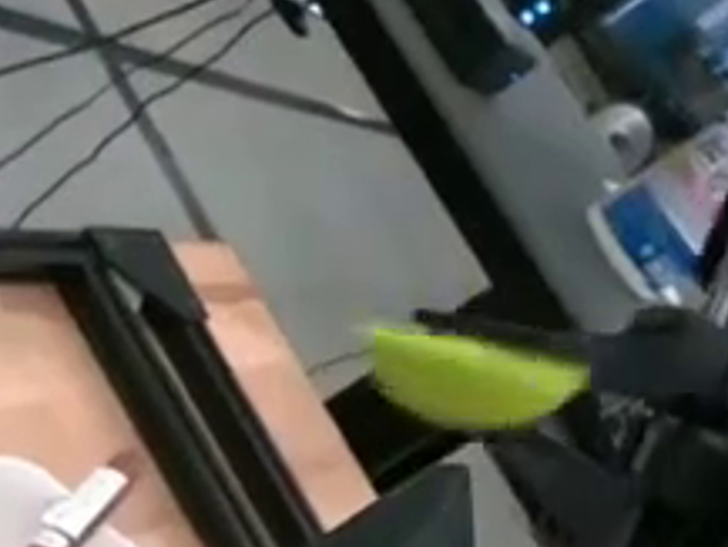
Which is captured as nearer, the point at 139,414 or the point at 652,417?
the point at 652,417

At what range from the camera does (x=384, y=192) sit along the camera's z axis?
142.83 inches

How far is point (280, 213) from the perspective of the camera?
9.778 feet

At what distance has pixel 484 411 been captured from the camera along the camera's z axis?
30.2 centimetres

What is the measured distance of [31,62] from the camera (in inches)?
98.18

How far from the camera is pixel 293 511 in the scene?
60.2 cm

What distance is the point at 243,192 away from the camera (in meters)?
2.873

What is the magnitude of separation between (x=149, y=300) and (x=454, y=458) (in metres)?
0.391

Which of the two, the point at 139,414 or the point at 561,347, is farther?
the point at 139,414

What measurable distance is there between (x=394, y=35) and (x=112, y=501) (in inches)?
23.17

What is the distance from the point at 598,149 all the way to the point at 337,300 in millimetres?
1758

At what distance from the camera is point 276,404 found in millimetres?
689

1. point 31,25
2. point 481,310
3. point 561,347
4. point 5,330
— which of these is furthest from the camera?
point 31,25

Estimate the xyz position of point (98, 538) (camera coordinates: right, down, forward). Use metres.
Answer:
(-0.087, 0.090, 0.393)

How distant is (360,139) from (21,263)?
3220 millimetres

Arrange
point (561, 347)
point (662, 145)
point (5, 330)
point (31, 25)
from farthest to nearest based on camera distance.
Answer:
point (31, 25) > point (662, 145) > point (5, 330) > point (561, 347)

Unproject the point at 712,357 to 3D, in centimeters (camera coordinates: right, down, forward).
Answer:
(9.9, 2.4, 29.7)

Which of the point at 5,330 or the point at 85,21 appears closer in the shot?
the point at 5,330

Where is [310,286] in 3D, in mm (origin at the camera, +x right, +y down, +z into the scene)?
(-122, 36, 2852)

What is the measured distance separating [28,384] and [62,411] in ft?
0.064

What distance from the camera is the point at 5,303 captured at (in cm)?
55.5

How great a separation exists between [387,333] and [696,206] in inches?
27.83

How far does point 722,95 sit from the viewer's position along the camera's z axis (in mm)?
998
